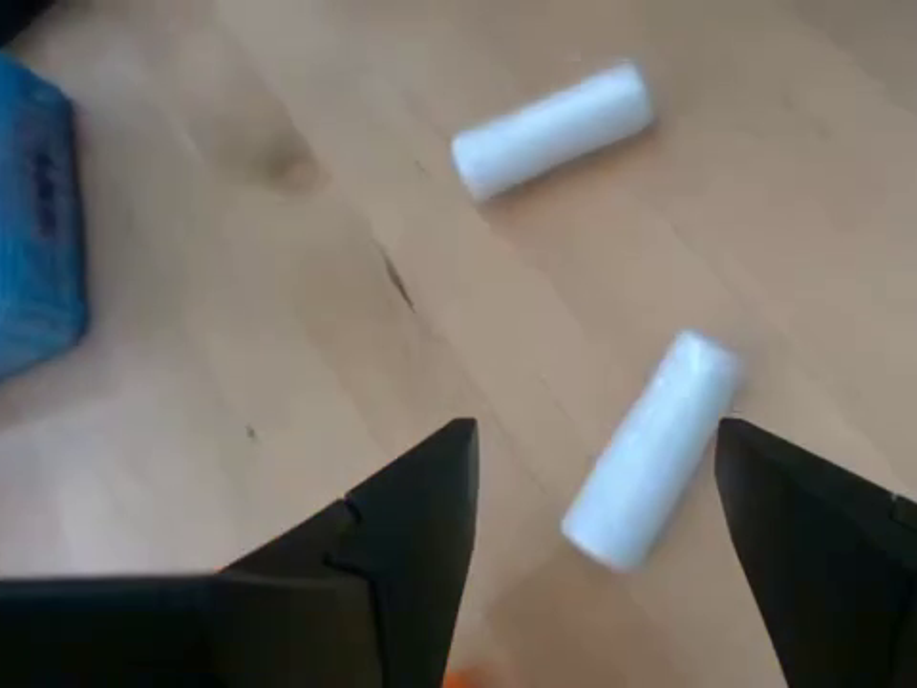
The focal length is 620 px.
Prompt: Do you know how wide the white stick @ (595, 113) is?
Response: 2.4 centimetres

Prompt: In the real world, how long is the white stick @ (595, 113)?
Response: 7.6 centimetres

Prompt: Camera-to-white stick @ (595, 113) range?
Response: 22.7 centimetres

